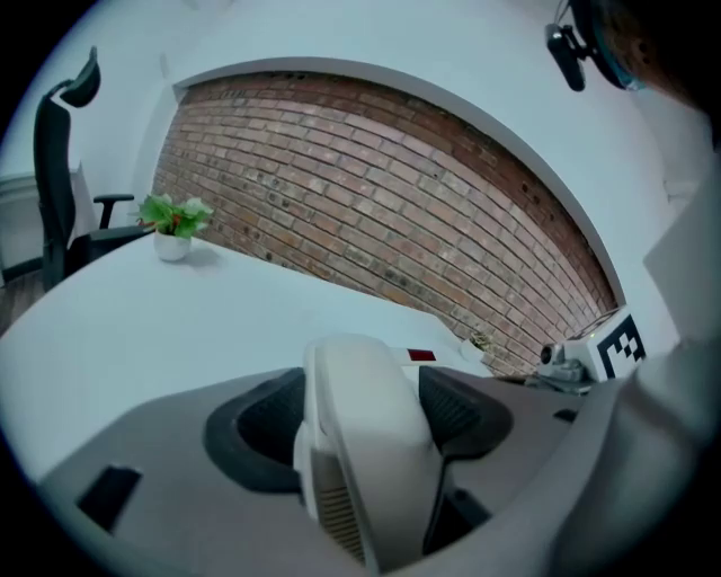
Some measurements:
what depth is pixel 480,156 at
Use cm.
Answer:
45.5 centimetres.
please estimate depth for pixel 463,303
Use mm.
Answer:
610 millimetres.
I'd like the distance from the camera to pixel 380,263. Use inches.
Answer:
24.4 inches.
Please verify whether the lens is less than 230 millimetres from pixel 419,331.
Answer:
No.
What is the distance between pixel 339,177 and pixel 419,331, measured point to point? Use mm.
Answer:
579 millimetres.
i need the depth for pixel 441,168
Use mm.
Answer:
496 millimetres.
